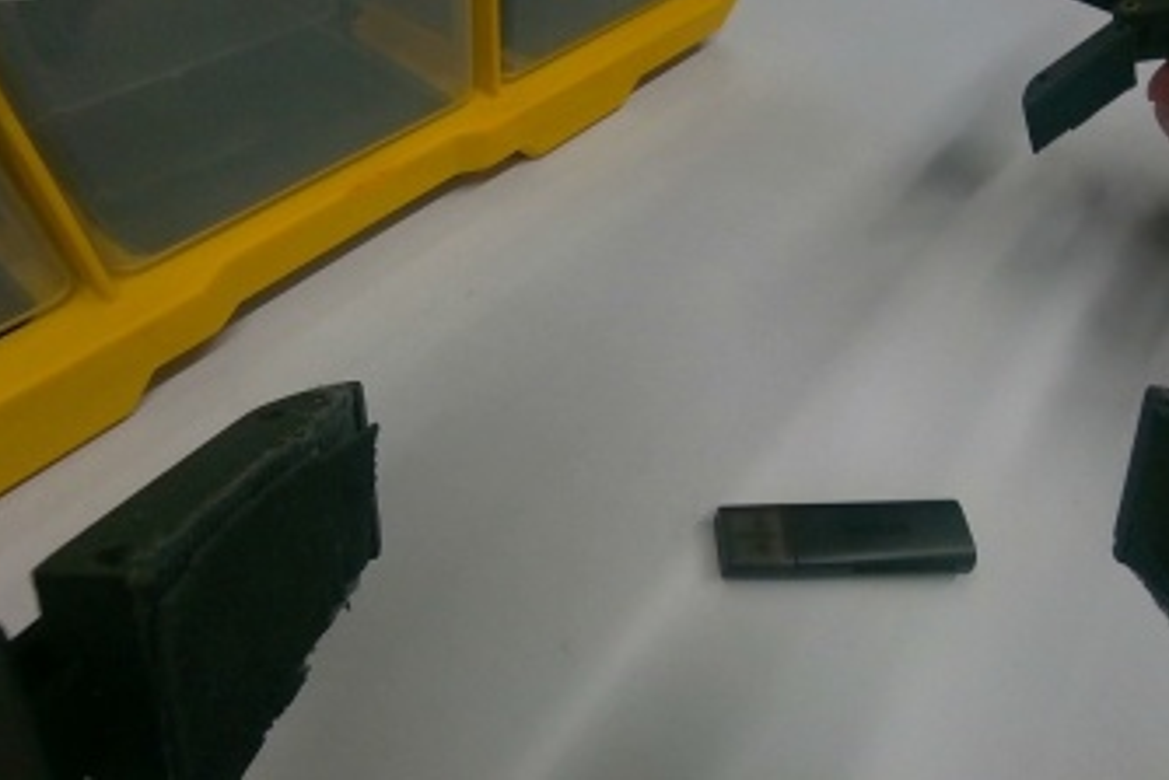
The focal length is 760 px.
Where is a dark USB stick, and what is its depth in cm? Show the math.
Location: (904, 536)
Edge pixels: (719, 542), (971, 535)
Size in the image = sqrt((971 - 719)^2 + (542 - 535)^2) = 252 px
Actual size: about 6.1 cm
Depth = focal length * actual size / size in the image = 760 * 6.1 / 252 = 18.4 cm
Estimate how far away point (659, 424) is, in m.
0.202
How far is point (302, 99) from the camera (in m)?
0.184
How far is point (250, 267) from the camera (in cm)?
18.6
